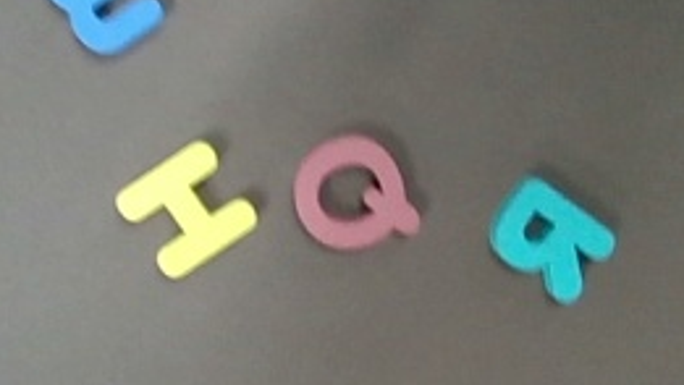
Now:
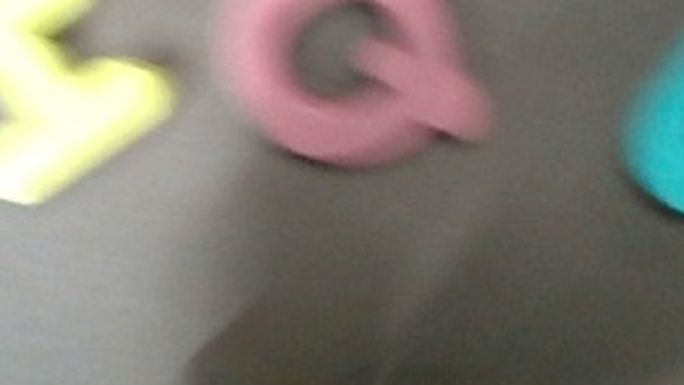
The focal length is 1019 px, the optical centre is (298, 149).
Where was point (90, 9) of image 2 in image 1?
[213, 172]
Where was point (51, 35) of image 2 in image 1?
[194, 187]
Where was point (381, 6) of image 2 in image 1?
[367, 169]
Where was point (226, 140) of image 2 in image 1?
[286, 239]
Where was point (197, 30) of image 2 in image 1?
[272, 182]
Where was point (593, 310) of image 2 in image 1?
[475, 319]
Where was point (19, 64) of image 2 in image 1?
[184, 204]
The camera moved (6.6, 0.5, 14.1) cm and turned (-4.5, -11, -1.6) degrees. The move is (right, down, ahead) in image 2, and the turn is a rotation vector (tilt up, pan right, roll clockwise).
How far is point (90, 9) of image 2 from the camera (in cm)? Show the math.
Match in image 1: (213, 172)
Lens distortion: small
Without the rotation = (213, 172) rotated by (4.5, 11, 1.6) degrees = (410, 92)
Parallax in x = 410 - 90 = 320 px
Pixels from centre = 410 - 298 = 112 px
Depth = (focal length · move right - pixels from centre · move ahead) / parallax = (1019 · 6.6 - 112 · 14.1) / 320 = (6725.4 - 1579.2) / 320 = 5146.2 / 320 = 16.1 cm
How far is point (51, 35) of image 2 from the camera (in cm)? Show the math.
Match in image 1: (194, 187)
Lens distortion: small
Without the rotation = (194, 187) rotated by (4.5, 11, 1.6) degrees = (390, 107)
Parallax in x = 390 - 51 = 339 px
Pixels from centre = 390 - 298 = 92 px
Depth = (focal length · move right - pixels from centre · move ahead) / parallax = (1019 · 6.6 - 92 · 14.1) / 339 = (6725.4 - 1297.2) / 339 = 5428.2 / 339 = 16.0 cm
